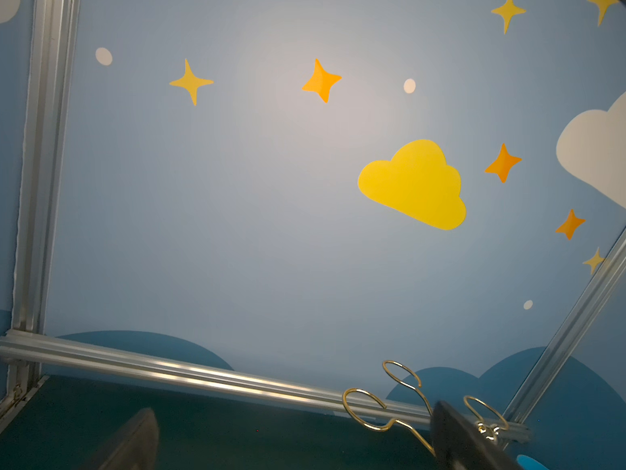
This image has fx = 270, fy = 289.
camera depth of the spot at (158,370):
473 millimetres.
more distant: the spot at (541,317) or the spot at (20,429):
The spot at (541,317).
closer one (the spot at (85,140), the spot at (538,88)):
The spot at (85,140).
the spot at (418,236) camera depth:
585 millimetres.
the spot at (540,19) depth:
533 millimetres.
